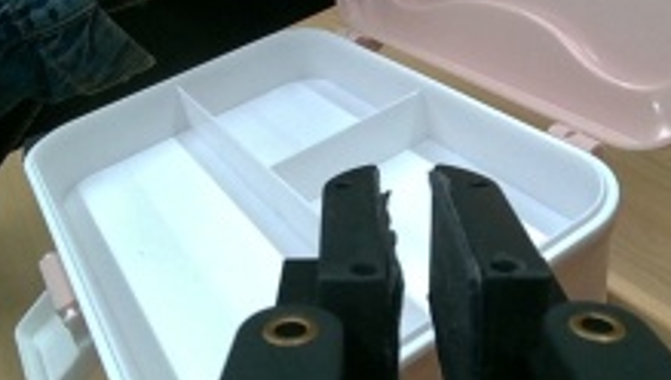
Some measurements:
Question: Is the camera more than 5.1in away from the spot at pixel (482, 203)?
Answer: no

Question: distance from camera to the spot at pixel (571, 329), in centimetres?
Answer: 6.8cm

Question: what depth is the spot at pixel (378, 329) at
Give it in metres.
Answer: 0.076m

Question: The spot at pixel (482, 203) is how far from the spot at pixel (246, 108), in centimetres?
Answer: 26.2cm

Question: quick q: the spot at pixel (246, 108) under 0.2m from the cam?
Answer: no

